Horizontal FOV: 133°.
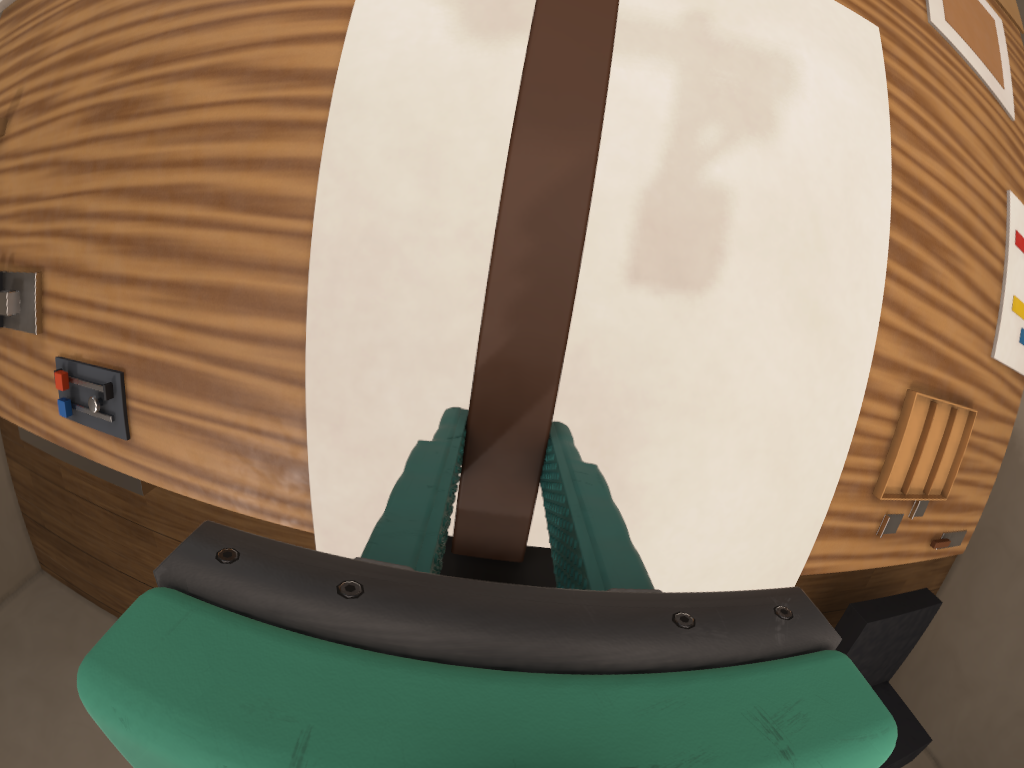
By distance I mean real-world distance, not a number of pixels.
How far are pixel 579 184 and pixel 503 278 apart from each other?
0.155ft

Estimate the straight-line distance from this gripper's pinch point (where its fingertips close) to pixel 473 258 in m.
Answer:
0.383

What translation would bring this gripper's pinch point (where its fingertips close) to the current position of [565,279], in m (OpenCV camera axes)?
(0.024, -0.066, -0.041)

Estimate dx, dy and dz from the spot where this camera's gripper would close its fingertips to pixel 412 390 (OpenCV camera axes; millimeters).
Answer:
(-129, -17, 374)

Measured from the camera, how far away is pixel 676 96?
484mm

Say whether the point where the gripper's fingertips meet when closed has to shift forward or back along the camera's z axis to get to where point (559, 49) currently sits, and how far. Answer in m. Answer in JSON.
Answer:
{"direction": "back", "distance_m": 0.066}

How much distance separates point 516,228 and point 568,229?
0.020 m

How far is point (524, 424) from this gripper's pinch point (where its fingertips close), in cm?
2.9

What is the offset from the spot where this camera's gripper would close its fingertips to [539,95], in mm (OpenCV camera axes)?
(14, -138, -60)

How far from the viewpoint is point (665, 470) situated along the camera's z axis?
2.020ft

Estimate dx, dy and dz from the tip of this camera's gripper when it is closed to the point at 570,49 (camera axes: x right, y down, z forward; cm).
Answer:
(2.7, -16.0, -6.6)

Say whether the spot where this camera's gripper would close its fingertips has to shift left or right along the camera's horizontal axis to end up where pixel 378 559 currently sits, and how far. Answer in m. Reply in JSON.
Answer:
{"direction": "left", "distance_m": 0.026}

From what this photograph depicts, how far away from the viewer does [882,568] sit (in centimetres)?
163.3

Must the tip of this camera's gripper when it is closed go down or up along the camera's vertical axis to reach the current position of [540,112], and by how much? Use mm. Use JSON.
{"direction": "up", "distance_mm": 131}

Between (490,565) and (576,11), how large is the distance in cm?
24.8

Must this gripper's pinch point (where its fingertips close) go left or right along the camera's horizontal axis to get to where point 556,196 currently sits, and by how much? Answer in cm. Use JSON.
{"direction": "right", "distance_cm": 2.1}

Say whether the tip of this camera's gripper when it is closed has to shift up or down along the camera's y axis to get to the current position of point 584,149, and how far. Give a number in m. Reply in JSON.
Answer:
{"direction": "up", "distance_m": 0.116}

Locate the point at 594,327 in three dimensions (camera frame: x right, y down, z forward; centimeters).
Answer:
(10.7, -7.3, 56.3)

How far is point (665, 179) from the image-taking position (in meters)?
0.515

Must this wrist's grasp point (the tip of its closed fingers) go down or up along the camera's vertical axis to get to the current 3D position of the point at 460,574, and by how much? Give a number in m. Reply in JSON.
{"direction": "down", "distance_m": 0.059}
